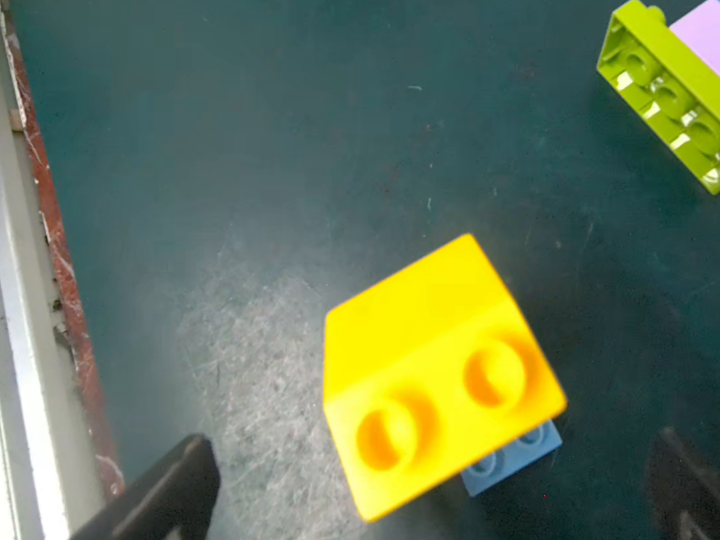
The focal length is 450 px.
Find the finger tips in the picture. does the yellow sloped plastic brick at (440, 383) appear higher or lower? higher
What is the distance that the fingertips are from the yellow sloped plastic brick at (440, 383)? 2.3 centimetres
